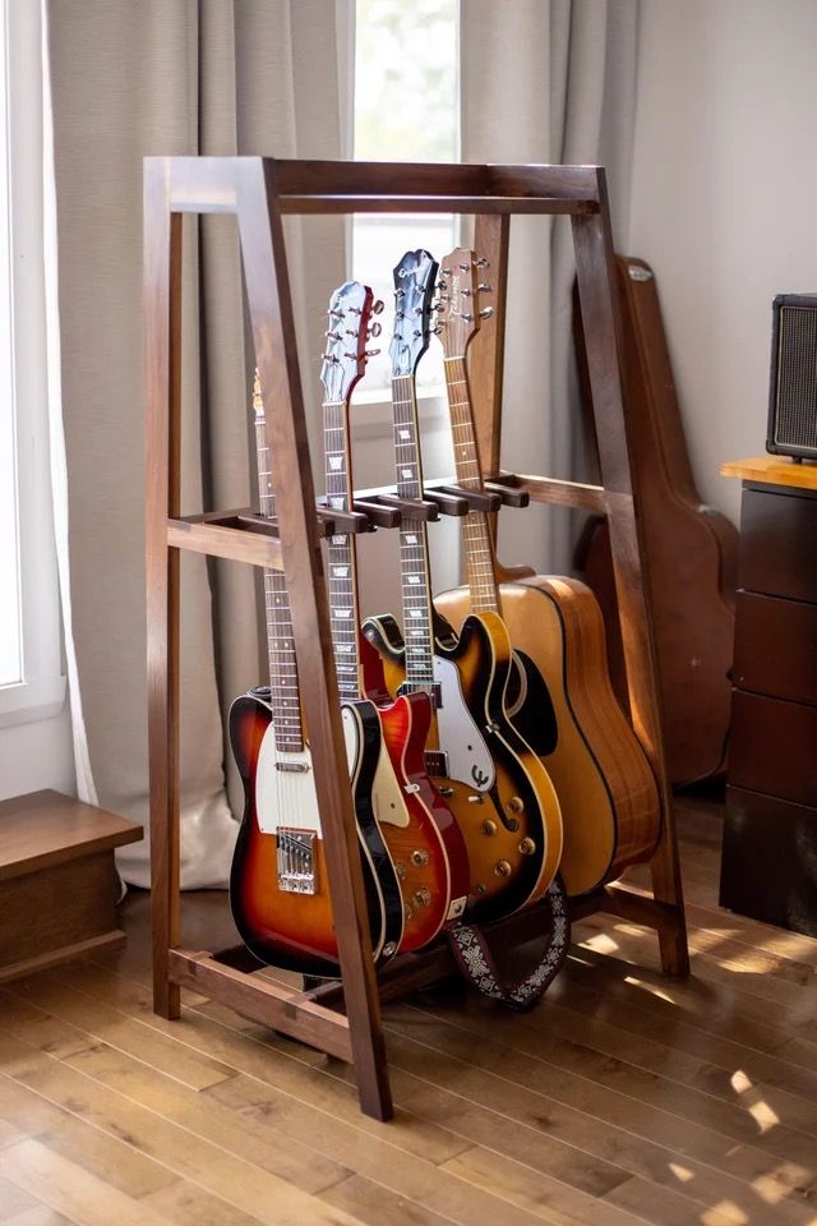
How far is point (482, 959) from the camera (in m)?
2.418
